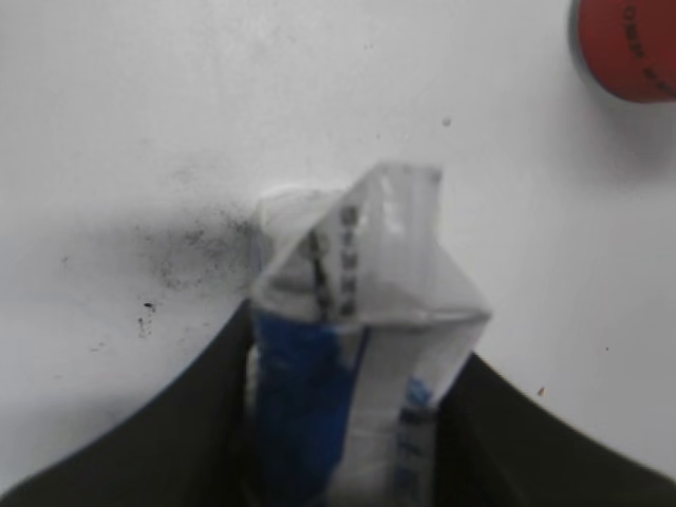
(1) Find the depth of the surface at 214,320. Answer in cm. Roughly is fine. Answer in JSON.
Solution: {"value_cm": 16}
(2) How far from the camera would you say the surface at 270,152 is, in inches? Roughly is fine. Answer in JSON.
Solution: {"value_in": 6}
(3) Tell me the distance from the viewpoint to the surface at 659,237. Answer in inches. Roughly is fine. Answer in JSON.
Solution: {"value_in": 7}
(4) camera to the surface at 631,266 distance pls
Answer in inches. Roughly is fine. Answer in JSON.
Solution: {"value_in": 7}
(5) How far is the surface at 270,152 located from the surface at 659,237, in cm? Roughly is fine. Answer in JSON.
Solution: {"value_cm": 14}
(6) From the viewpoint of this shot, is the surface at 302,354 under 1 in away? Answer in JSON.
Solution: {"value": false}
